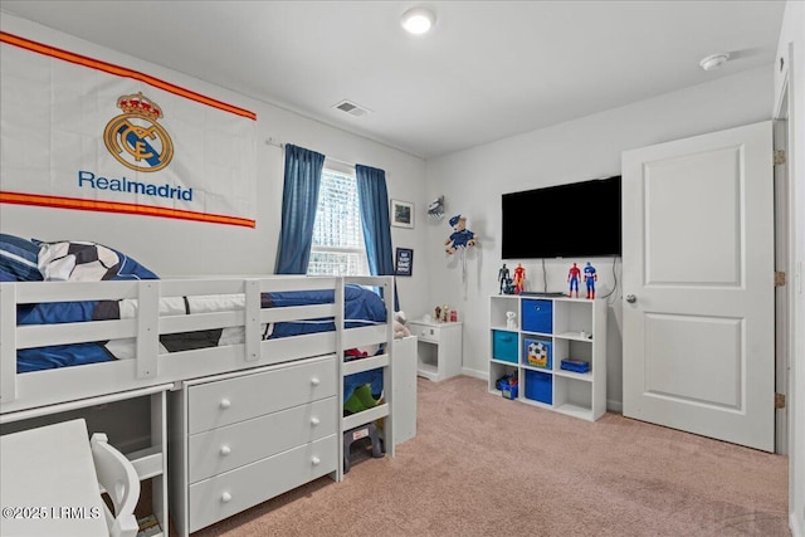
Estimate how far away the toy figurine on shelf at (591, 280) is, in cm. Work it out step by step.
Edge pixels: (589, 261), (591, 299)
Real size: about 30.4 cm
Size in pixels = sqrt((591 - 589)^2 + (299 - 261)^2) = 38 px
Focal length: about 380 px
Depth = focal length * real size / size in pixels = 380 * 30.4 / 38 = 304.0 cm
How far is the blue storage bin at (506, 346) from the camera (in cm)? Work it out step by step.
Edge pixels: (505, 330), (505, 361)
Real size: about 28.7 cm
Size in pixels = 361 - 330 = 31 px
Depth = focal length * real size / size in pixels = 380 * 28.7 / 31 = 351.8 cm
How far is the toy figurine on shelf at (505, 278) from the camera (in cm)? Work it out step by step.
Edge pixels: (504, 263), (506, 294)
Real size: about 29.1 cm
Size in pixels = sqrt((506 - 504)^2 + (294 - 263)^2) = 31 px
Depth = focal length * real size / size in pixels = 380 * 29.1 / 31 = 356.7 cm
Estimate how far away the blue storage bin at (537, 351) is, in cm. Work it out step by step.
Edge pixels: (538, 338), (538, 368)
Real size: about 25.3 cm
Size in pixels = 368 - 338 = 30 px
Depth = focal length * real size / size in pixels = 380 * 25.3 / 30 = 320.5 cm
